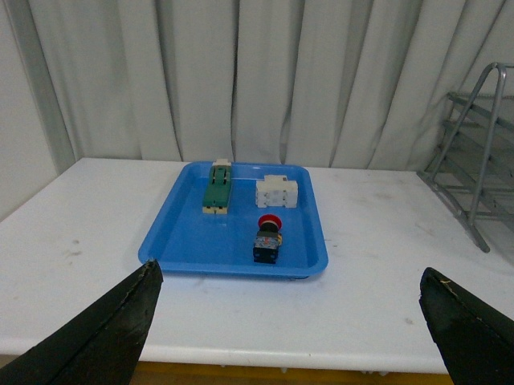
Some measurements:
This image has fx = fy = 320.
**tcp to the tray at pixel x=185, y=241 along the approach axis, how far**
13.0 in more.

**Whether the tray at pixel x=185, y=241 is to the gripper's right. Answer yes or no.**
No

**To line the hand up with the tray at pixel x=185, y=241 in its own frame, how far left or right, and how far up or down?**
Go 4.8 in left and 9.8 in down.

